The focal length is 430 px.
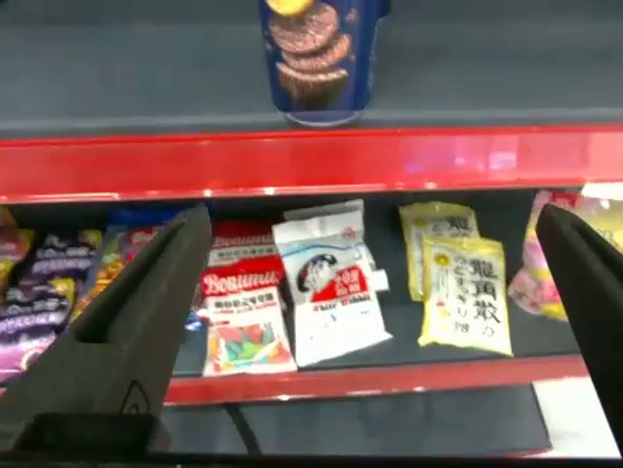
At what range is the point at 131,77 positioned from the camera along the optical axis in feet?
0.99

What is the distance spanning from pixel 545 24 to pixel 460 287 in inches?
15.81

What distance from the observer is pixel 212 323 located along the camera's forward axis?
62.6cm

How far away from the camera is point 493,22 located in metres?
0.35

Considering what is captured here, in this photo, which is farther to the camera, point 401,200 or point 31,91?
point 401,200

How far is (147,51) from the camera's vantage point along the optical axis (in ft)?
1.07

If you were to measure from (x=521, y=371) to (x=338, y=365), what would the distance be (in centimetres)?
27.5

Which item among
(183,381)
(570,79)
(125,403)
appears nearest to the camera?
(125,403)

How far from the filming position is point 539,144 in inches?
10.51

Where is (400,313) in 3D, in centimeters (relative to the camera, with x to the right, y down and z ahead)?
(13.7, 12.3, 64.3)

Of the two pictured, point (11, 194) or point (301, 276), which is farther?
point (301, 276)

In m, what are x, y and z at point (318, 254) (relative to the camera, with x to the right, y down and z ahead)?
(0.011, 0.031, 0.657)

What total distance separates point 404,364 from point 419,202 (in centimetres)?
30.6

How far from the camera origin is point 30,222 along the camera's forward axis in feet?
2.53

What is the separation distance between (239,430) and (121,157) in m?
0.82

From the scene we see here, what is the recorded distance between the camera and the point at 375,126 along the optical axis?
0.27m

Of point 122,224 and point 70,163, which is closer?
point 70,163

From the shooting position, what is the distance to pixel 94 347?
79 mm

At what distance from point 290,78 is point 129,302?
186 mm

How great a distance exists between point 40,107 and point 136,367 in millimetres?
268

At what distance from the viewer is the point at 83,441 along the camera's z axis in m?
0.06

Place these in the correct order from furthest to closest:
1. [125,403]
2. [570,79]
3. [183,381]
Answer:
[183,381] > [570,79] > [125,403]

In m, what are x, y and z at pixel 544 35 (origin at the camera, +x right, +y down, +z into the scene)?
(0.191, -0.163, 0.333)
